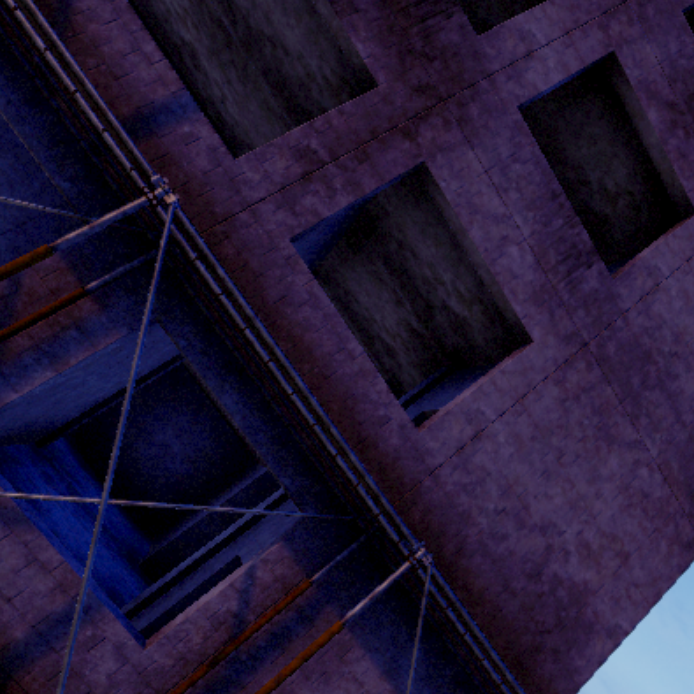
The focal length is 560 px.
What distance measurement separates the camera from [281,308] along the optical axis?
706 centimetres

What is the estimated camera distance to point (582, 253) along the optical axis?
832 centimetres

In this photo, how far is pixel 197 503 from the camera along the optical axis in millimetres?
17684

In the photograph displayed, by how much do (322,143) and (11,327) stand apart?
406 centimetres

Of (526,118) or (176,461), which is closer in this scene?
(526,118)

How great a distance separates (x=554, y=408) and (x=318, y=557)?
393 cm

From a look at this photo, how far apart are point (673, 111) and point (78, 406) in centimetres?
1245

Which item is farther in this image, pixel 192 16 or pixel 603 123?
pixel 192 16

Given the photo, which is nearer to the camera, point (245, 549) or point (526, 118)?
point (245, 549)

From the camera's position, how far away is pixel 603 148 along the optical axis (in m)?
10.6

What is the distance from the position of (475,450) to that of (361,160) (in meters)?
4.10

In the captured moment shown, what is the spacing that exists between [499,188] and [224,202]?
3.78 meters

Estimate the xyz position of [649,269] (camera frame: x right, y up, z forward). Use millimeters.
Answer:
(4858, 1214, 8616)

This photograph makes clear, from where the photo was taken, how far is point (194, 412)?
18.2 m

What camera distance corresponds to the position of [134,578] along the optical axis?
1233cm

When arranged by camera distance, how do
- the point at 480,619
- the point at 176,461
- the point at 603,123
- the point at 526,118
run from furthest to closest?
1. the point at 176,461
2. the point at 526,118
3. the point at 603,123
4. the point at 480,619

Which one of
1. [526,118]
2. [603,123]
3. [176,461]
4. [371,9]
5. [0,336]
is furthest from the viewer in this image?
[176,461]

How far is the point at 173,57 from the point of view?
15.4 meters

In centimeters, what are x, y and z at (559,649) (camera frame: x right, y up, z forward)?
(307, -438, 735)

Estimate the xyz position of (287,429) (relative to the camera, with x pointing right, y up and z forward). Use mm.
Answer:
(-682, -1036, 6870)

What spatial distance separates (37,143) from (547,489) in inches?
292

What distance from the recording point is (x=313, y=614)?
6626 mm

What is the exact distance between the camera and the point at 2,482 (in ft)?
20.4
